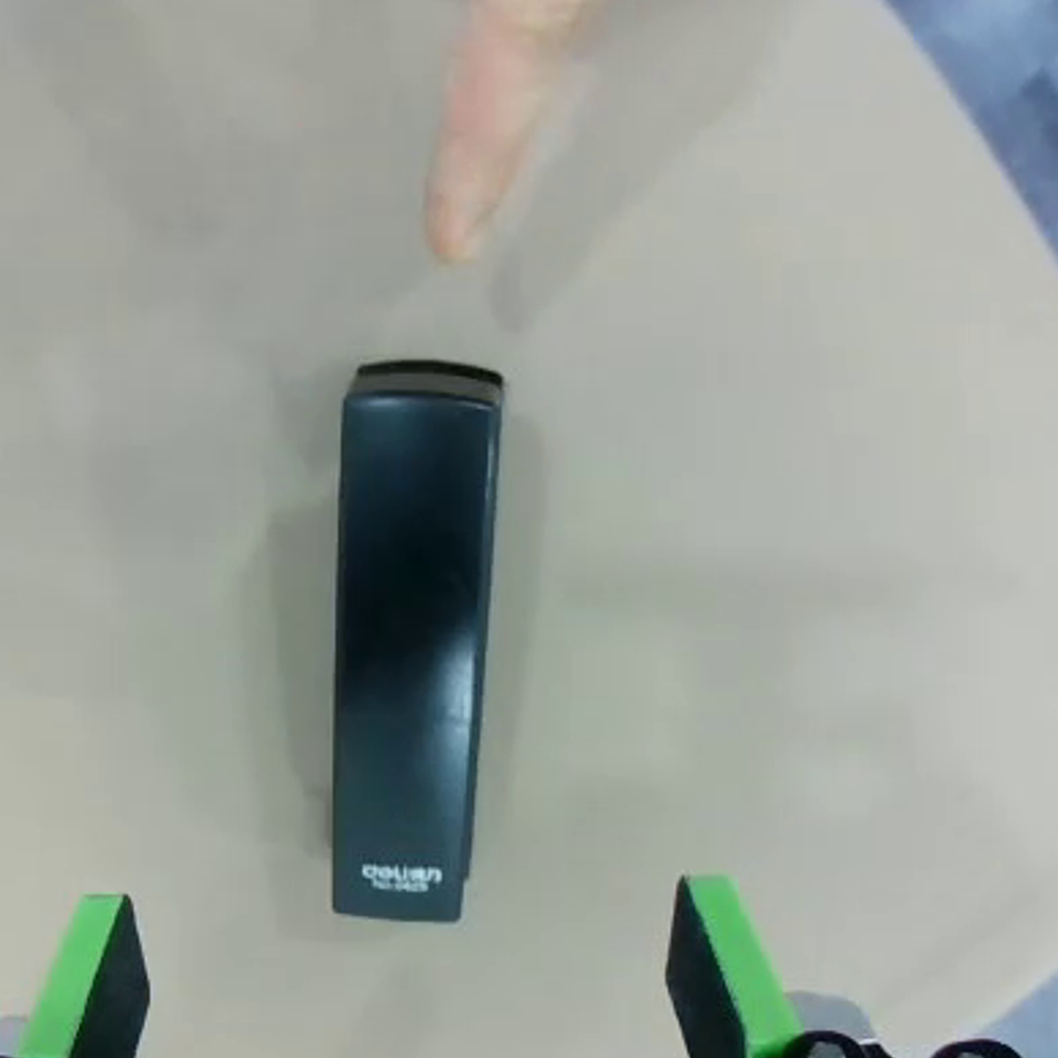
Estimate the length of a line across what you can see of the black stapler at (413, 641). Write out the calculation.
Physical size ≈ 2.8 cm
Opposite edges: (337, 637), (487, 645)
Size in the image = √((487 − 337)² + (645 − 637)²) = 150 px
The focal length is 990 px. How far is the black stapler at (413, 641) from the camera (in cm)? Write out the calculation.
Distance = focal length × physical size / size in the image = 990 × 2.8 / 150 = 18.5 cm
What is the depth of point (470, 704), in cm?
18.4
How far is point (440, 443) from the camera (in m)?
0.169
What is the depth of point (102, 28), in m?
0.207
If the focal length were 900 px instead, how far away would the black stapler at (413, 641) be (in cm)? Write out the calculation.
Distance = focal length × physical size / size in the image = 900 × 2.8 / 150 = 16.8 cm
